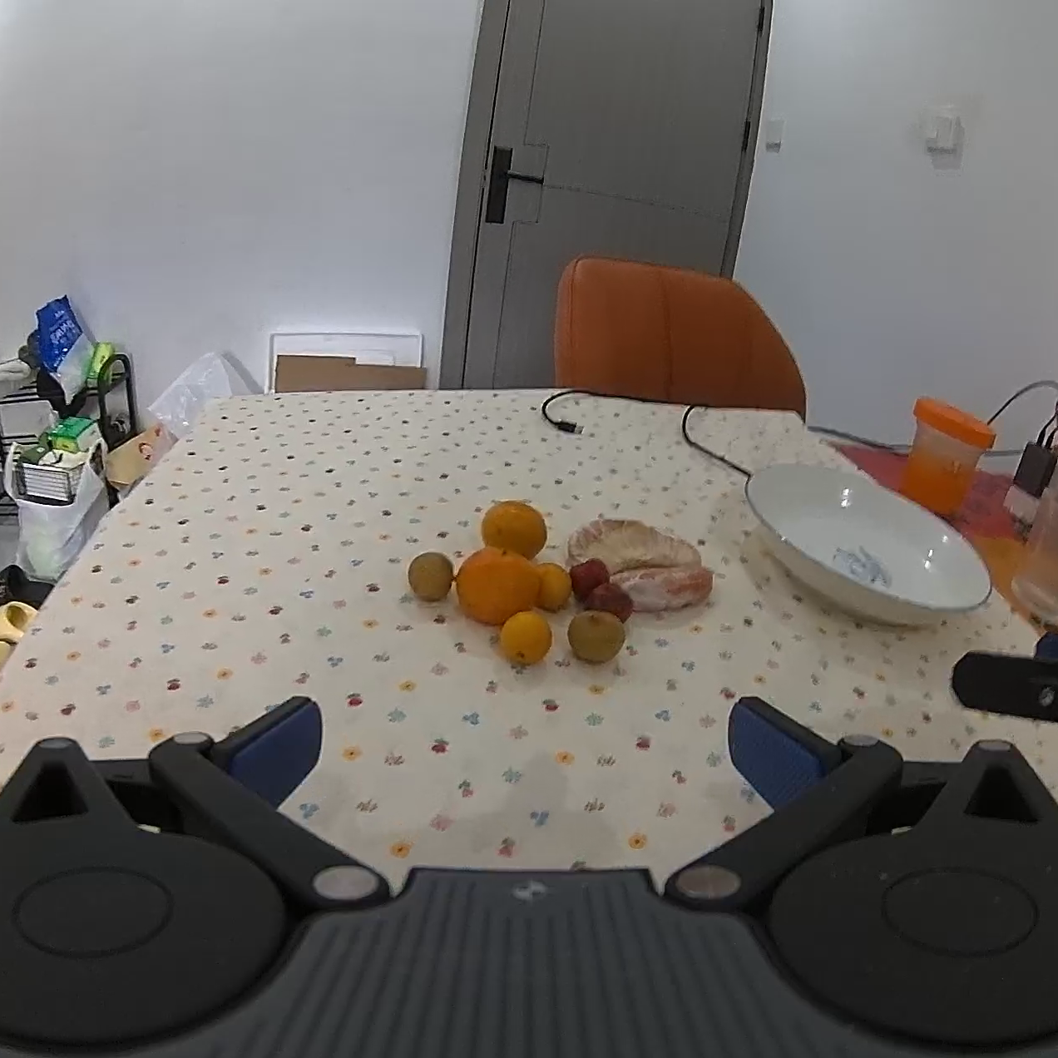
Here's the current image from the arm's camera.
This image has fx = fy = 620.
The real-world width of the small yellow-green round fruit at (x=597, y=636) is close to 2.8 centimeters.
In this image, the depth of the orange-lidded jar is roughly 54.4 centimeters.
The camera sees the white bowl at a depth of 45.2 centimeters.
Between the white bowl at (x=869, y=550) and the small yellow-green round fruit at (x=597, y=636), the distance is 28.9 centimeters.
